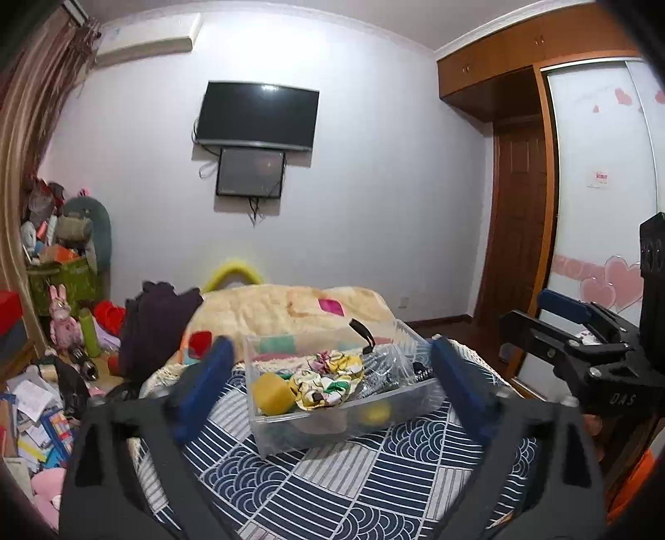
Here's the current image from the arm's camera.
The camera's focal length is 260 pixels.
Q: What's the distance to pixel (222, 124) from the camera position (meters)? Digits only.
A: 1.234
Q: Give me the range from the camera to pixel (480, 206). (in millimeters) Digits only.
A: 2093
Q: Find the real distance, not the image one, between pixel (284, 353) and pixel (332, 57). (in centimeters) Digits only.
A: 192.4
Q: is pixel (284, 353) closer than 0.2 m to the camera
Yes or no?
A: No
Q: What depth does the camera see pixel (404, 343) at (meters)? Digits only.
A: 0.400
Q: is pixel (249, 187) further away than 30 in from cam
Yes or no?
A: Yes
